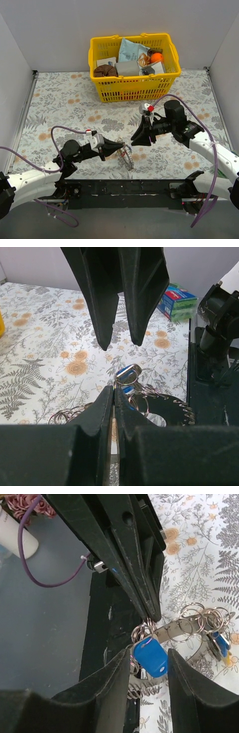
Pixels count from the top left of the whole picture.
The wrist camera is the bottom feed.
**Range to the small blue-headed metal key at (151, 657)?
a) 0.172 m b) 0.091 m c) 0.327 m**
a) 0.172 m

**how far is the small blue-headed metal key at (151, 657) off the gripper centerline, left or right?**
right 0.002 m

